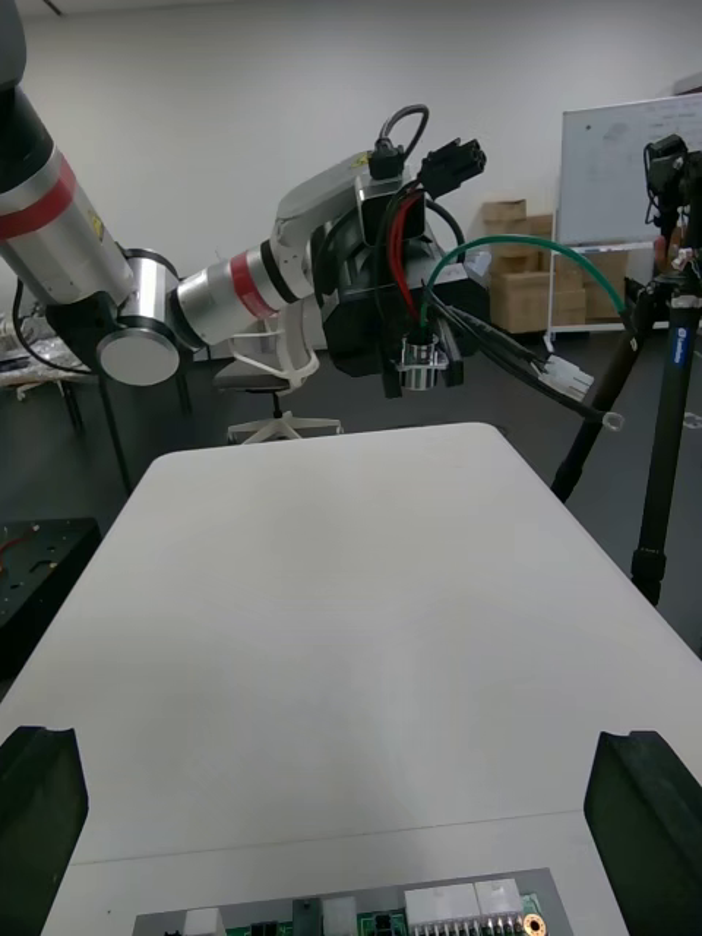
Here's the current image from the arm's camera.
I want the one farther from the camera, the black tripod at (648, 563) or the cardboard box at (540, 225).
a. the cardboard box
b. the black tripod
a
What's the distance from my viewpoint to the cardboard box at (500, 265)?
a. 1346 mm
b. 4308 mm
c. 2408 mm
b
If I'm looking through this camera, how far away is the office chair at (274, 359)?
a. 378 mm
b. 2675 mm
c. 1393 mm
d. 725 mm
b
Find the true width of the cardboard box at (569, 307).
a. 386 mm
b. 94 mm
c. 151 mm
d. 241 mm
d
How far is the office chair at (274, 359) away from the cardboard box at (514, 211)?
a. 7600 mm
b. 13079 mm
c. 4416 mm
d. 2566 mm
d
